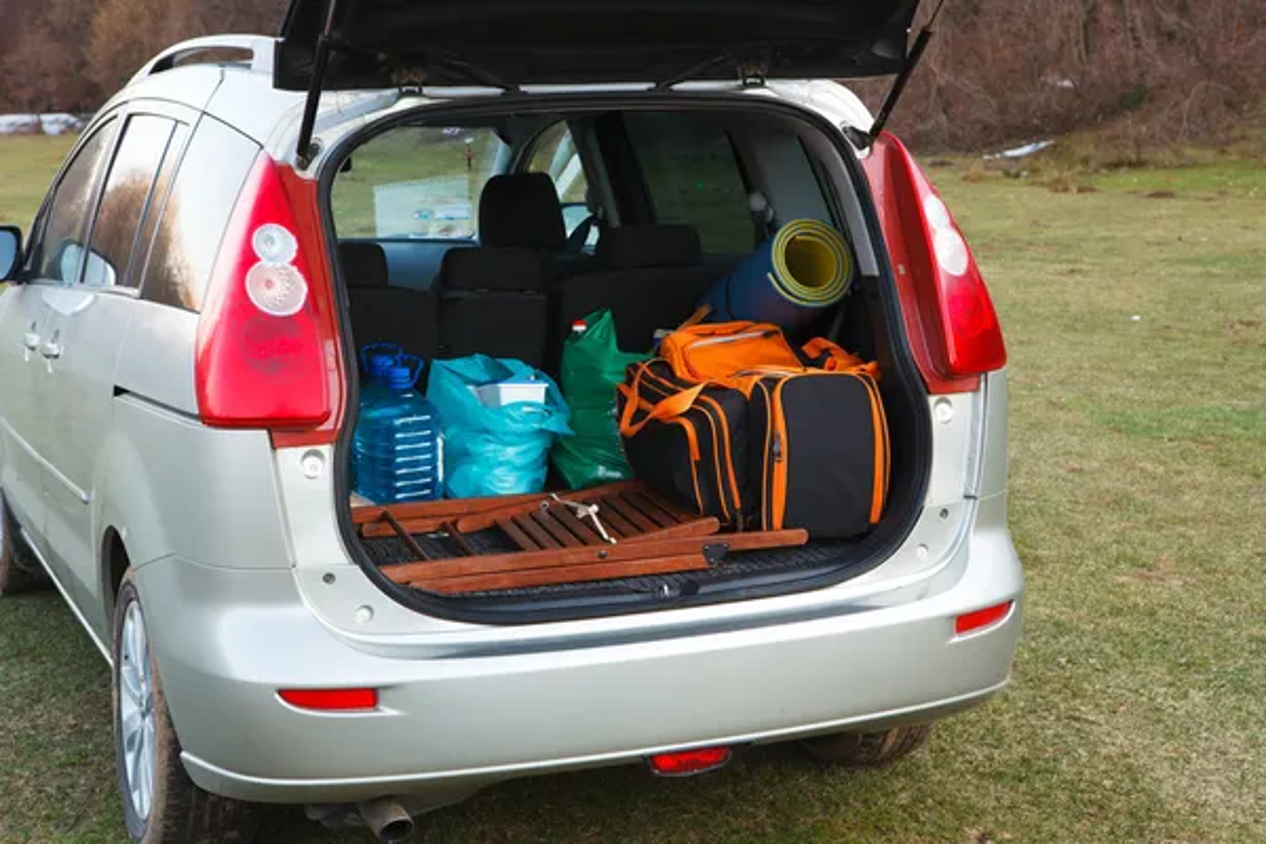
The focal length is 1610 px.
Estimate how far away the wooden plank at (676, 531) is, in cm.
344.7
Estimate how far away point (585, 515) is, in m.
3.67
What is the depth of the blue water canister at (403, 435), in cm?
416.8
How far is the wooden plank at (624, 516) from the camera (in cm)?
375.9
